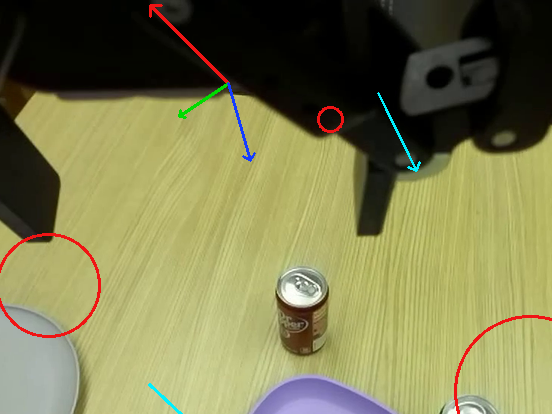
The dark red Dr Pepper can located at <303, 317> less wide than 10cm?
Yes
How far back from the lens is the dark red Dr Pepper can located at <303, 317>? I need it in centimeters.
58.3cm
